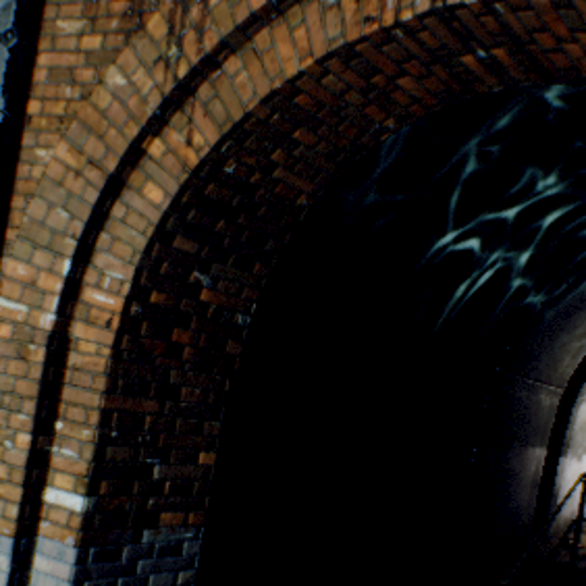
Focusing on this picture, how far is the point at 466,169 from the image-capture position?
534cm

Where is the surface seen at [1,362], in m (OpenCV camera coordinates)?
(-1.58, 0.41, 3.73)

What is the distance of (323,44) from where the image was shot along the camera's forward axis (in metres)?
3.17

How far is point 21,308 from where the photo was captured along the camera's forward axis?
12.1 ft

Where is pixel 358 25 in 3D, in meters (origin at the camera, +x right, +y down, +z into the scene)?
(0.29, -1.11, 3.06)

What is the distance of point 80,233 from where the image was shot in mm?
3619

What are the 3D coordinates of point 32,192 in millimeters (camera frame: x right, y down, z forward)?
(-1462, -526, 4008)

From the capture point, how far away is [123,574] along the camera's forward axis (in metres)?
3.64

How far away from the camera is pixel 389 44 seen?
3.08 m

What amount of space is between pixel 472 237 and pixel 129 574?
13.7ft

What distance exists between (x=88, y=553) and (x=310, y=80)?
2680 mm

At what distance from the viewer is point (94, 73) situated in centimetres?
397

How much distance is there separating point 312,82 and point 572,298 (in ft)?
19.1

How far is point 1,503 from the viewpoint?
3.54 m

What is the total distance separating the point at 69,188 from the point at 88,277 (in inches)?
18.3

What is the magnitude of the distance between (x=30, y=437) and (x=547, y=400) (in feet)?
24.9

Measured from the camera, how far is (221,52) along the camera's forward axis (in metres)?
3.42
